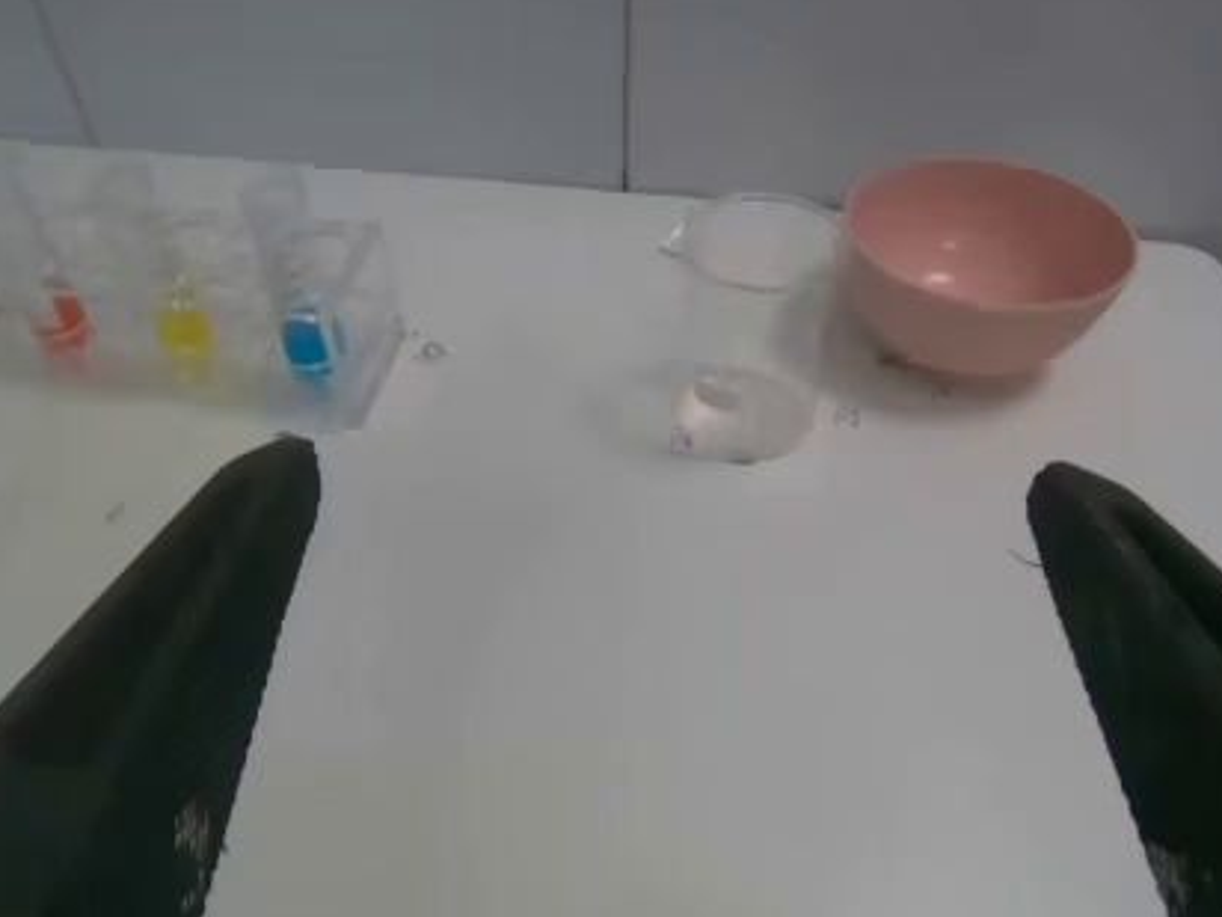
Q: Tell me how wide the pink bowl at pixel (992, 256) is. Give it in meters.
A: 0.144 m
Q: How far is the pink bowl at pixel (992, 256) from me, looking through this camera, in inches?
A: 22.0 in
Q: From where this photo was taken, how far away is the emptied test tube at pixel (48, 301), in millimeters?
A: 506 mm
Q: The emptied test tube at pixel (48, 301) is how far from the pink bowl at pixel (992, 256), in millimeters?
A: 524 mm
